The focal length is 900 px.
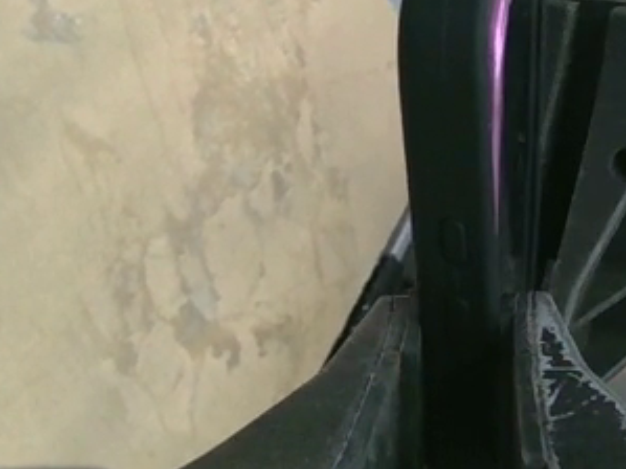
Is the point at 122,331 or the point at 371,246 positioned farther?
the point at 371,246

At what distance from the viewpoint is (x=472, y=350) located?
118 mm

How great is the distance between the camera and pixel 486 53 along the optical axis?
4.09 inches

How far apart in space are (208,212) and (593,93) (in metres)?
0.327

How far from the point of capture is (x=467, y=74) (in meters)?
0.105

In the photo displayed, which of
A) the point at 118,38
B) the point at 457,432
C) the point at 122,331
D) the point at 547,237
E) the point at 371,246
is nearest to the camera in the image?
the point at 457,432

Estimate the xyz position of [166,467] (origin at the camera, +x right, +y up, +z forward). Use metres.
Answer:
(-0.065, -0.109, 0.460)

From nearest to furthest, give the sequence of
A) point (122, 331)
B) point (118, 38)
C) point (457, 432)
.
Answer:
point (457, 432), point (122, 331), point (118, 38)

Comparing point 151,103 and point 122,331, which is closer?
point 122,331

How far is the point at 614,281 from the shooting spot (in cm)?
24.0

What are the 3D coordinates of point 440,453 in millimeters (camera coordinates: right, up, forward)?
(18, -29, 123)

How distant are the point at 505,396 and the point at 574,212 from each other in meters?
0.120

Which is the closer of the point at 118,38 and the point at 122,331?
the point at 122,331

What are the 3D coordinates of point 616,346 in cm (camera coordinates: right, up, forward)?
(8.7, -3.3, 24.9)

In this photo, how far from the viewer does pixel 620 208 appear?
222mm

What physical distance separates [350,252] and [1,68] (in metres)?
0.260

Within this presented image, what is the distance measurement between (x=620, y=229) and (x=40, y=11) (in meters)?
0.343

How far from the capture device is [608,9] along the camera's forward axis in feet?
0.770

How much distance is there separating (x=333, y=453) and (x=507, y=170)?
0.152ft

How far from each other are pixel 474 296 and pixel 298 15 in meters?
0.573

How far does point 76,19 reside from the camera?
497mm

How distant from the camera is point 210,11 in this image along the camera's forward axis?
586 millimetres

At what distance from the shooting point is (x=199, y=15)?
57.5 cm
